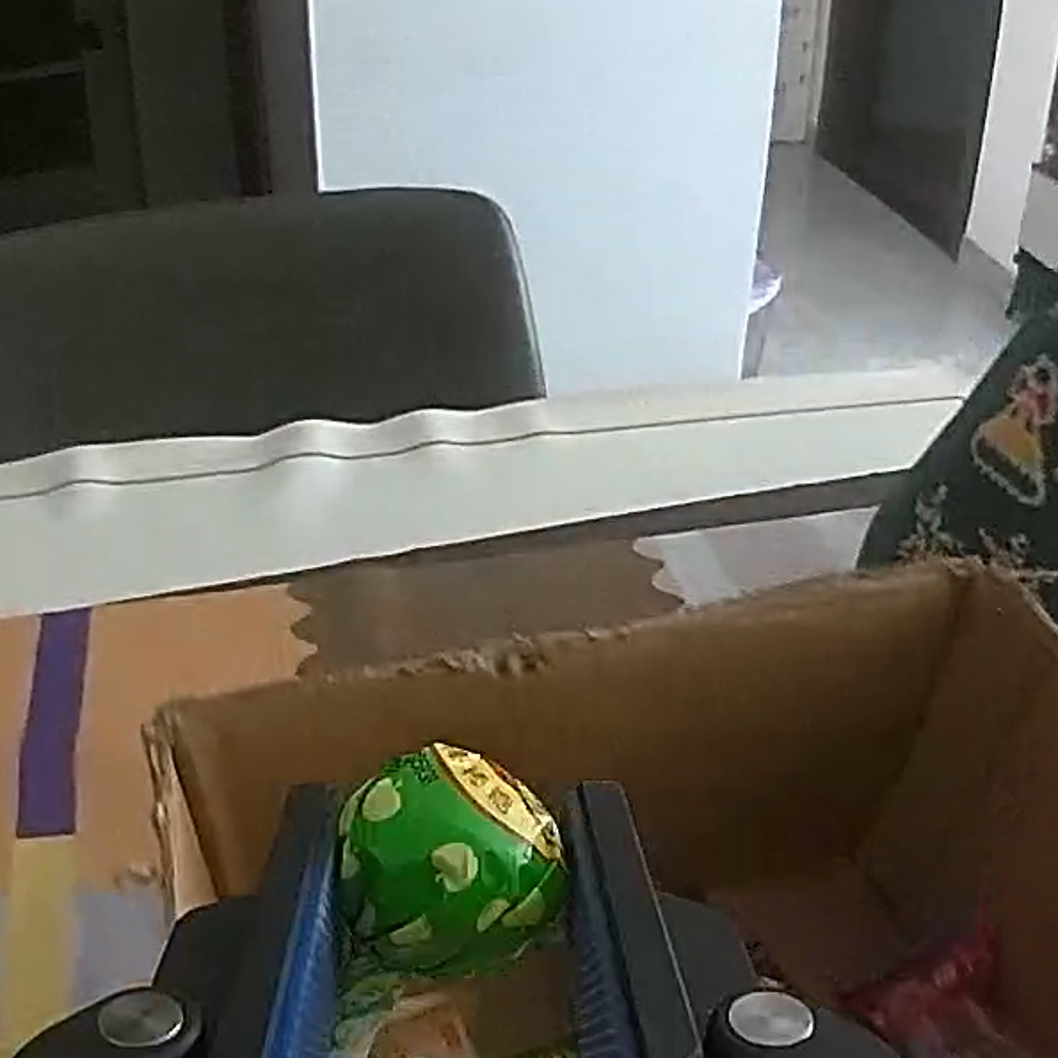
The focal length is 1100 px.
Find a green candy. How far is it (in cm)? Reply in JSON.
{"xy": [448, 856], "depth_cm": 10.3}
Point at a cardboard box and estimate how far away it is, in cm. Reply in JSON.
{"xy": [865, 760], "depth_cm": 32.7}
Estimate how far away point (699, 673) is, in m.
0.28
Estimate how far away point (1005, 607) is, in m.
0.28
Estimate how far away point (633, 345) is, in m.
1.52
